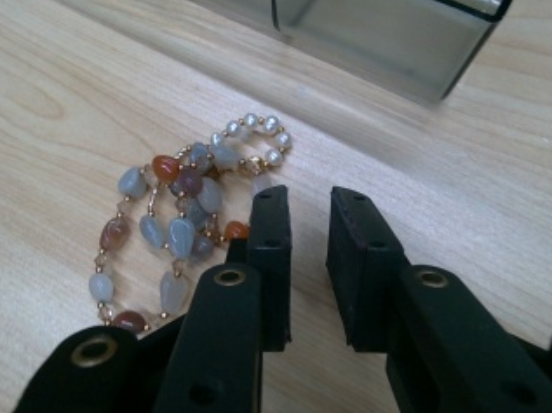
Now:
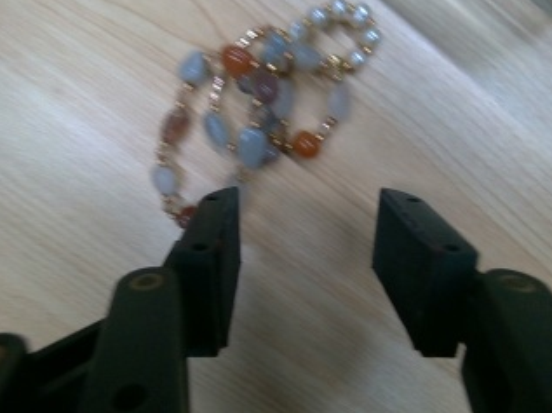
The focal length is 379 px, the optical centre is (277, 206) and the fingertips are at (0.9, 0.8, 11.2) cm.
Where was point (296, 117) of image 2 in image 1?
[227, 213]
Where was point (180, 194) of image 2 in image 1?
[118, 301]
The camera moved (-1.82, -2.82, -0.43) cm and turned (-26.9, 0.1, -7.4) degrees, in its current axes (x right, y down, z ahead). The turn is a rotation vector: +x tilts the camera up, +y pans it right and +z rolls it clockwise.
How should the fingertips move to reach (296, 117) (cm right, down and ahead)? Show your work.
Match in image 1: (227, 213)
Lens distortion: small
Without the rotation = (227, 213) rotated by (26.9, -0.1, 7.4) degrees = (233, 15)
Disparity in y = 15 − 117 = -102 px
Pixels from centre = 15 − 206 = -191 px
Depth = (focal length × move down − pixels from centre × move ahead) ÷ disparity = (379 × (-2.82) − (-191) × (-0.43)) ÷ (-102) = (-1068.78 − 82.13) ÷ (-102) = -1150.91 ÷ (-102) = 11.3 cm
Right of the camera = (x − centre x) × depth ÷ focal length = (296 − 277) × 11.3 ÷ 379 = 0.6 cm
Down from the camera = (y − centre y) × depth ÷ focal length = (117 − 206) × 11.3 ÷ 379 = -2.7 cm
Offset = (right, down, depth) − fingertips = (0.6, -2.7, 11.3) − (0.9, 0.8, 11.2) = (-0.3, -3.5, 0.1) cm
Between the fingers? no
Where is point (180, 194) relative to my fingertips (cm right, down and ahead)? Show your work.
Match in image 1: (118, 301)
Lens distortion: small
Without the rotation = (118, 301) rotated by (26.9, -0.1, 7.4) degrees = (117, 98)
Disparity in y = 98 − 194 = -96 px
Pixels from centre = 98 − 206 = -108 px
Depth = (focal length × move down − pixels from centre × move ahead) ÷ disparity = (379 × (-2.82) − (-108) × (-0.43)) ÷ (-96) = (-1068.78 − 46.44) ÷ (-96) = -1115.22 ÷ (-96) = 11.6 cm
Right of the camera = (x − centre x) × depth ÷ focal length = (180 − 277) × 11.6 ÷ 379 = -3.0 cm
Down from the camera = (y − centre y) × depth ÷ focal length = (194 − 206) × 11.6 ÷ 379 = -0.4 cm
Offset = (right, down, depth) − fingertips = (-3.0, -0.4, 11.6) − (0.9, 0.8, 11.2) = (-3.9, -1.2, 0.4) cm
Between the fingers? maybe
